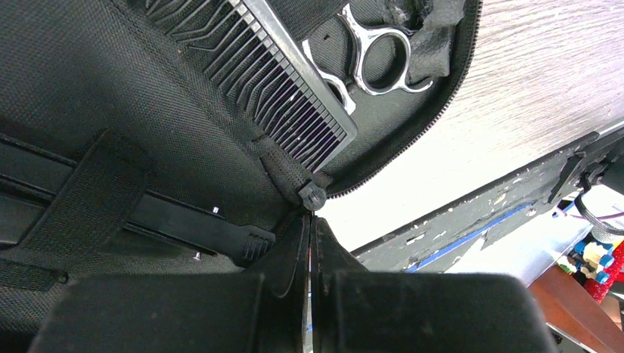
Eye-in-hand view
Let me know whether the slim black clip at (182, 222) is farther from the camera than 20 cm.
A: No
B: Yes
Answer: A
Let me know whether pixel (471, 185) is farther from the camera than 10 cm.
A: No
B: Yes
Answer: B
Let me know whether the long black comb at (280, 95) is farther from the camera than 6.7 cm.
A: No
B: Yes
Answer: B
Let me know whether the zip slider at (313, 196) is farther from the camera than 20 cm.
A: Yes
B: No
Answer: B
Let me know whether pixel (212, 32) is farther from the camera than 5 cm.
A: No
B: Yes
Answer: B
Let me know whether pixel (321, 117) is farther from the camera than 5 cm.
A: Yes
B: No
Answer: A
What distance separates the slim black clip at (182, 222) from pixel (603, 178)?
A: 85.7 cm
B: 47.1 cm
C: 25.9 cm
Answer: B
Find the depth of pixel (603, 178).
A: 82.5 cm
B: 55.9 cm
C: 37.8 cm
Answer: C
